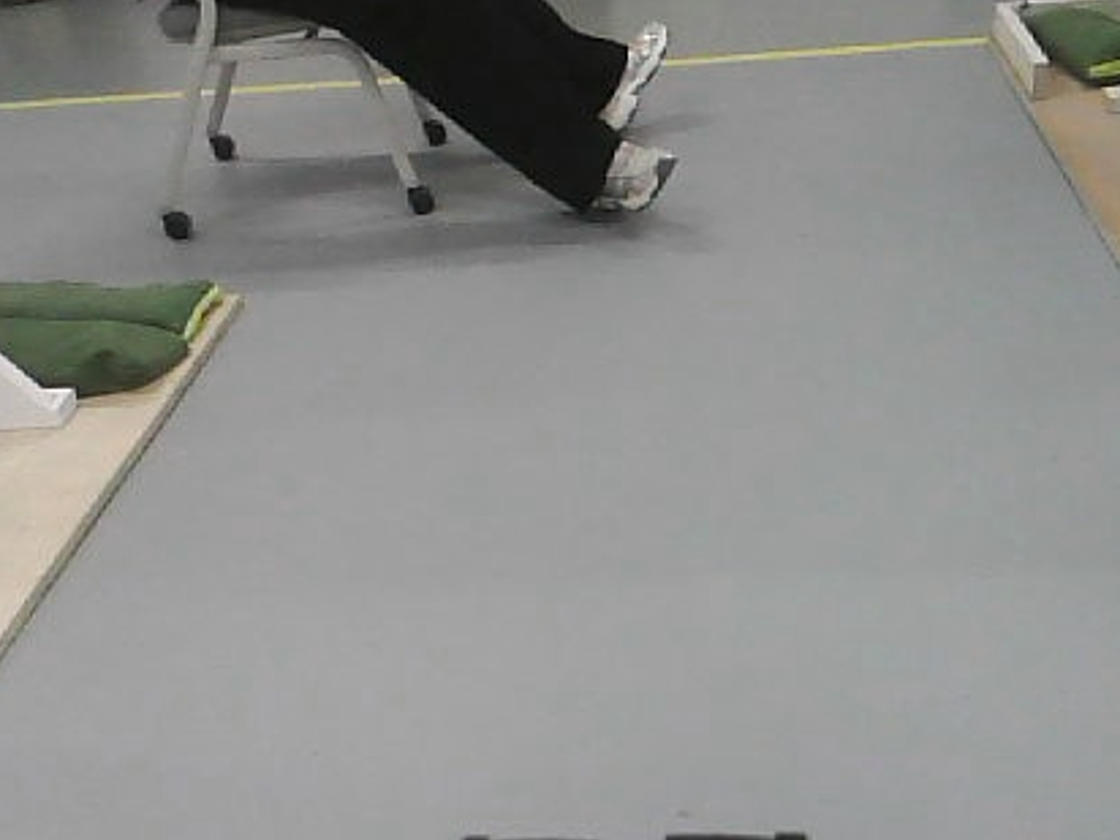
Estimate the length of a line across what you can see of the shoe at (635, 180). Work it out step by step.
Physical size ≈ 12.5 cm
Edge pixels: (621, 210), (650, 148)
Size in pixels = √((650 − 621)² + (210 − 148)²) = 68 px
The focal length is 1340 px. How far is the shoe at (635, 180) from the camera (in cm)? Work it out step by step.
Depth = focal length × physical size / size in pixels = 1340 × 12.5 / 68 = 246.3 cm
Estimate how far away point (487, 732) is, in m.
1.44
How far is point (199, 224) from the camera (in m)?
2.81
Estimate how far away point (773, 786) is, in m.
1.34
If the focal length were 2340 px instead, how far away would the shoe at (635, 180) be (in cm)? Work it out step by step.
Depth = focal length × physical size / size in pixels = 2340 × 12.5 / 68 = 430.1 cm
